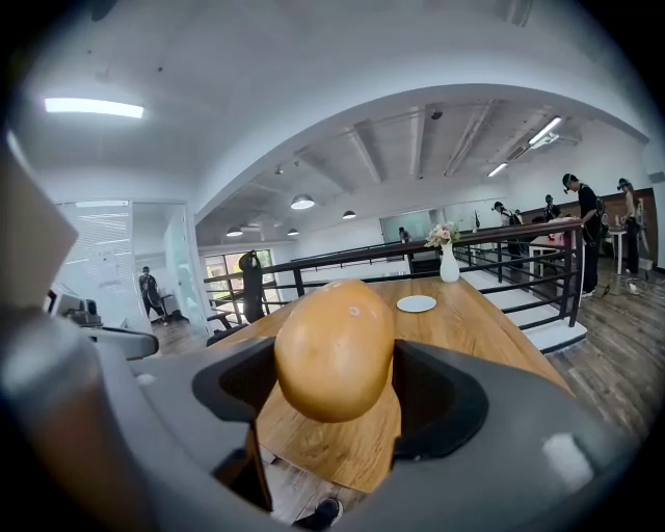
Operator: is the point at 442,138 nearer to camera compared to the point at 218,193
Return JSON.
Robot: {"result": false}
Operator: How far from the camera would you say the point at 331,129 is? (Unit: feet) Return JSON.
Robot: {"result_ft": 3.9}
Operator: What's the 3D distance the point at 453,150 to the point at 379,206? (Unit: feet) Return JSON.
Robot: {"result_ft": 10.1}
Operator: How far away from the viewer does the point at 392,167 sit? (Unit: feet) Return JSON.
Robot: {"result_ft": 15.3}
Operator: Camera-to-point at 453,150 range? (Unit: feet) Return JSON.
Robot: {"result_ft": 10.6}
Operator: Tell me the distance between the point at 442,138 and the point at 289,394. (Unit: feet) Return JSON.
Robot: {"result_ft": 16.6}
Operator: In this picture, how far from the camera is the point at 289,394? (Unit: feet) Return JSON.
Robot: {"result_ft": 0.2}
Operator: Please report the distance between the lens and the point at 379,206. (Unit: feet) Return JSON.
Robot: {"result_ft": 18.2}
